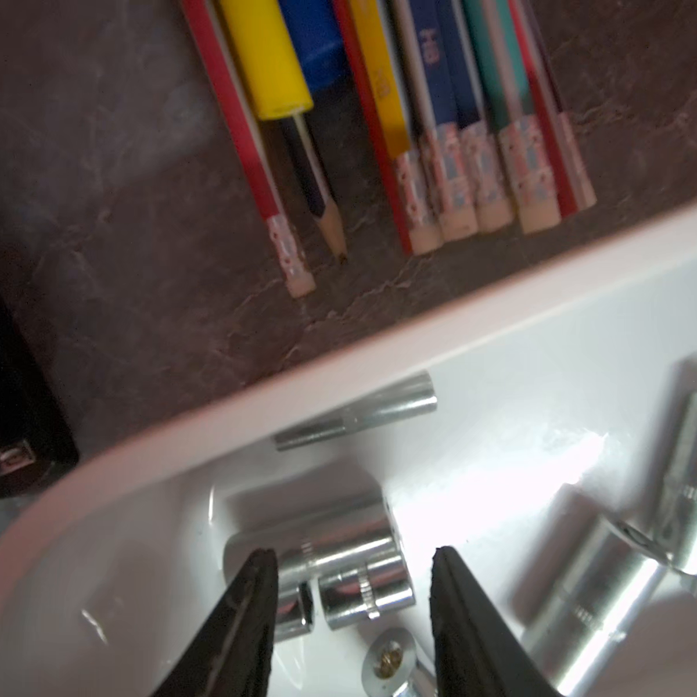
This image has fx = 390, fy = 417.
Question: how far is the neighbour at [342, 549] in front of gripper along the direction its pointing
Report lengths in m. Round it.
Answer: About 0.01 m along the axis.

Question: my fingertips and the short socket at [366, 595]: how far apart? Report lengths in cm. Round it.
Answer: About 2 cm straight-line.

